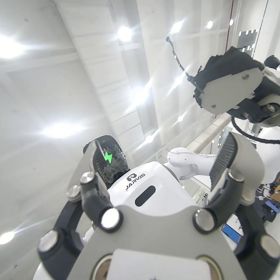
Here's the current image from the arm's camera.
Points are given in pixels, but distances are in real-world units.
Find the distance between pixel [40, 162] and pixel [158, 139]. about 4.37 m
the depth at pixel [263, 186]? about 3.67 m
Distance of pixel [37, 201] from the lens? about 4.94 m
